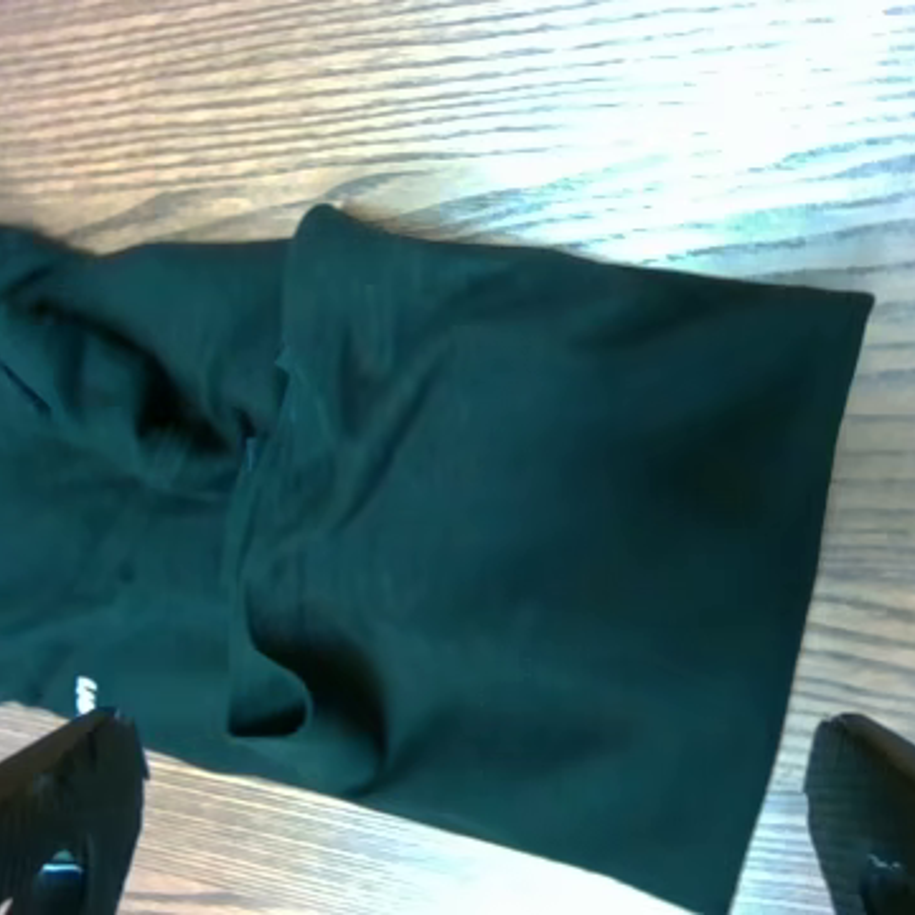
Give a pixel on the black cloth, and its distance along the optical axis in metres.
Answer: [433, 484], 0.249 m
